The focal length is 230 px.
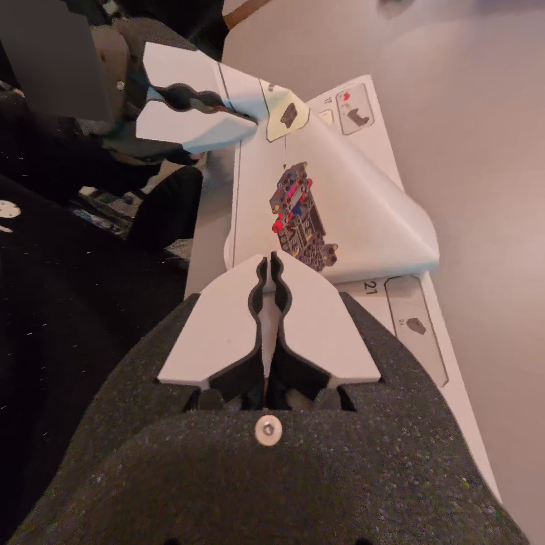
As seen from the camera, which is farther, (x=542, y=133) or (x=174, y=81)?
(x=174, y=81)

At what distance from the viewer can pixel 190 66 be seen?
0.157 metres

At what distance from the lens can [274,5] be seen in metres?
0.335

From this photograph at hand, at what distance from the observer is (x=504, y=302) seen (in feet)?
0.348

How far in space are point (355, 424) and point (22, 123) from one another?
41.9 centimetres

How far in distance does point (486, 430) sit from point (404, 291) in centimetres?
6.5

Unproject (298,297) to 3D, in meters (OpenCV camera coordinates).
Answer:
(0.010, 0.010, 0.092)

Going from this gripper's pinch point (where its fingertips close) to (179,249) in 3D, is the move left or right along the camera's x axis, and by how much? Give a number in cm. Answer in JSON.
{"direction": "left", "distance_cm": 12.3}

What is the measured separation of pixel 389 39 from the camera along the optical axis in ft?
0.667

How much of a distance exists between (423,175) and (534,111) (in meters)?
0.063

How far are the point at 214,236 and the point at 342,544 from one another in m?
0.202

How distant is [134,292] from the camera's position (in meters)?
0.237

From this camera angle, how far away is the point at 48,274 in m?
0.200

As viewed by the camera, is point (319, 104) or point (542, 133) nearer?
point (542, 133)

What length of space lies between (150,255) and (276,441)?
0.286 metres

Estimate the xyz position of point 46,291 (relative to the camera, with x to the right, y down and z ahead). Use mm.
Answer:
(-192, 16, 194)

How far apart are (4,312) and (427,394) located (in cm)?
26.6

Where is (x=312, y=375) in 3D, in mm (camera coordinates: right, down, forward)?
(12, 30, 66)

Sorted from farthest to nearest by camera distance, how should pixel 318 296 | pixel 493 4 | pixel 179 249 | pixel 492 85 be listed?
pixel 179 249, pixel 493 4, pixel 492 85, pixel 318 296

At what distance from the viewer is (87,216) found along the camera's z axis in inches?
14.56

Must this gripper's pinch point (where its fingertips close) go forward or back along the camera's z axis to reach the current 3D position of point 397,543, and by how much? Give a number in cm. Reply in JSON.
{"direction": "back", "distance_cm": 10.7}

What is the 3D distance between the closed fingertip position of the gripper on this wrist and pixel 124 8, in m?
0.946

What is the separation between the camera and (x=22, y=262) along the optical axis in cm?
19.1

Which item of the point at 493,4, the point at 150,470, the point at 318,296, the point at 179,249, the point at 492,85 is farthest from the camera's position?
the point at 179,249

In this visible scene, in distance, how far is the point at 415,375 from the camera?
0.064m

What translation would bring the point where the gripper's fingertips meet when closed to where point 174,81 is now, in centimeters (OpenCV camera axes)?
(-6.7, -12.4, 1.7)

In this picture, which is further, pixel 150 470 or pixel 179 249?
pixel 179 249
